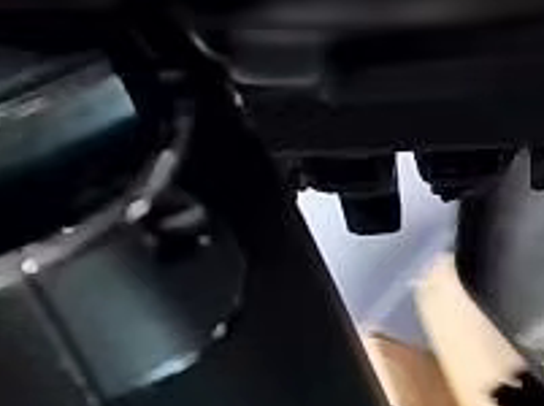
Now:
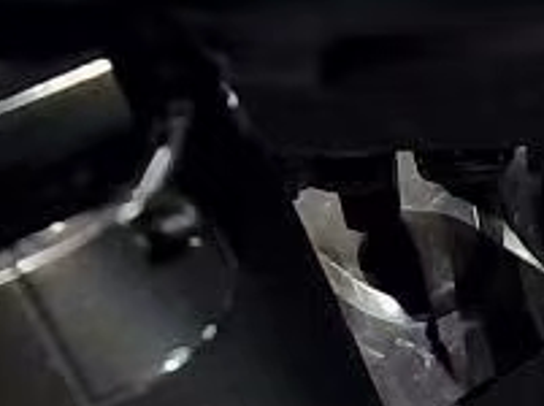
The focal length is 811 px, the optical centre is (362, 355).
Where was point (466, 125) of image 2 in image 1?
on the gripper
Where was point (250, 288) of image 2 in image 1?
on the gripper
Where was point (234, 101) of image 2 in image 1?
on the gripper
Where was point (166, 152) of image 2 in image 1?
on the gripper
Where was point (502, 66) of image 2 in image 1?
on the gripper
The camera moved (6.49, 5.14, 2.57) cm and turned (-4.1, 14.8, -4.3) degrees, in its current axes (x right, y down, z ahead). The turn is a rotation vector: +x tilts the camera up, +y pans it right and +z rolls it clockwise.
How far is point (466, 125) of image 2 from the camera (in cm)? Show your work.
Same point in image 1: it moves with the camera, so can't triangulate
Depth ≈ 7.3 cm
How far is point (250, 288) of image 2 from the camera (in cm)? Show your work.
Same point in image 1: it moves with the camera, so can't triangulate
Depth ≈ 6.1 cm
